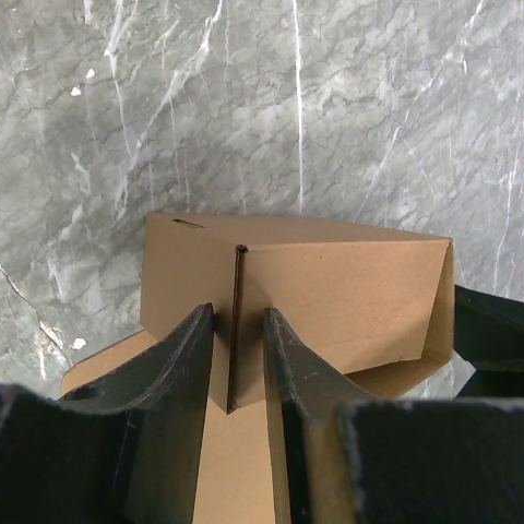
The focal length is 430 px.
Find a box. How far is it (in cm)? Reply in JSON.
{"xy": [366, 292], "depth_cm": 17.2}
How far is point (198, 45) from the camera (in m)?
0.218
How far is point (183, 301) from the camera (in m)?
0.177
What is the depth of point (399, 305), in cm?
18.5
